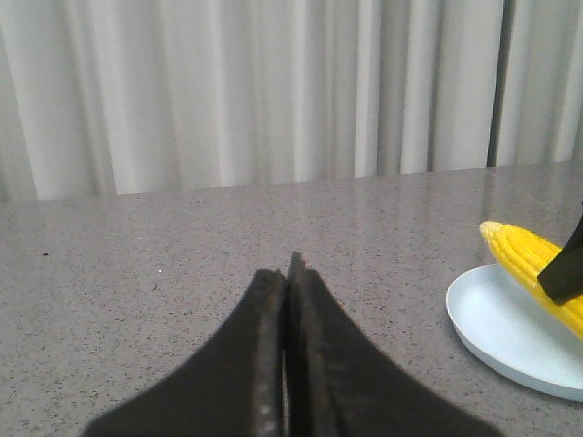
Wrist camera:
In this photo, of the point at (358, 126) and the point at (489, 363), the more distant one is the point at (358, 126).
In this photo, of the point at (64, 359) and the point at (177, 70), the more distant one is the point at (177, 70).
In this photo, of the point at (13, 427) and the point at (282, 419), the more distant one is the point at (13, 427).
